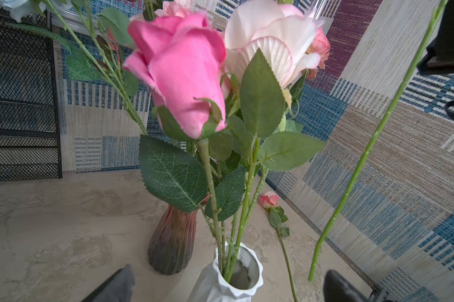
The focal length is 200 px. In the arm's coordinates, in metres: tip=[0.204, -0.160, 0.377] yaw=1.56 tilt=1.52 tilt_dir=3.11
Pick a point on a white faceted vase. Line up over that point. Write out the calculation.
White faceted vase: at (222, 296)
Spot straight below the gripper: below the picture
Offset right in the picture ≈ 0.046 m
Offset up in the picture ≈ 0.081 m
Picture right, in the arm's axes = (cos(yaw), sin(yaw)) = (cos(1.56), sin(1.56)) = (0.011, 1.000)
Picture up, in the arm's axes = (-sin(yaw), cos(yaw)) = (-1.000, 0.011)
Move = offset right · picture right + offset up · picture up = 0.046 · (0.011, 1.000) + 0.081 · (-1.000, 0.011) = (-0.080, 0.047) m
Target = tip + move = (0.204, -0.160) + (-0.080, 0.047) = (0.124, -0.113) m
Distance to move = √((-0.080)² + 0.047²) = 0.093 m
Already lined up (within 0.02 m)? 0.093 ≥ 0.02, so no
